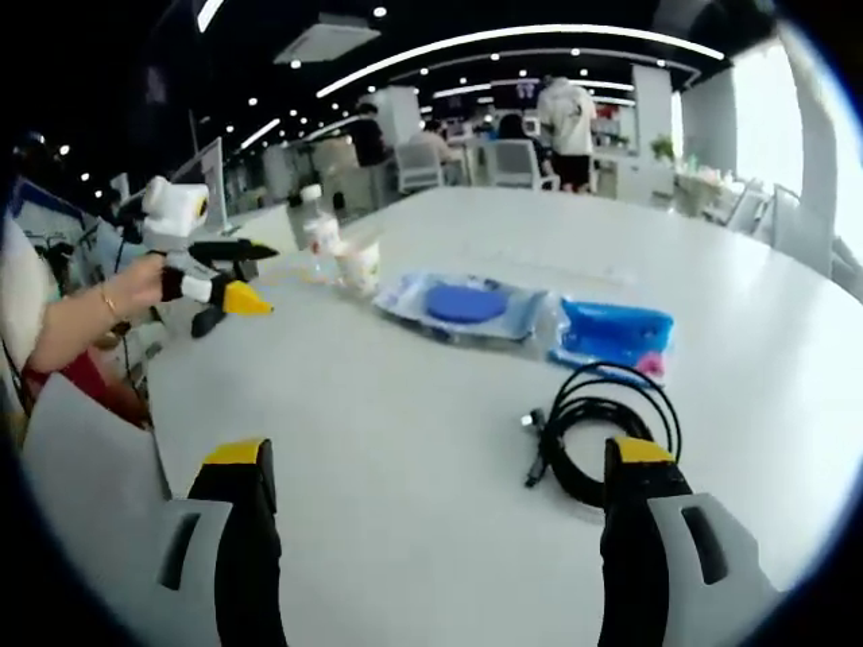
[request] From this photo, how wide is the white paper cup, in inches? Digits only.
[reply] 2.3
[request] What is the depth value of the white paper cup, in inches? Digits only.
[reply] 14.6
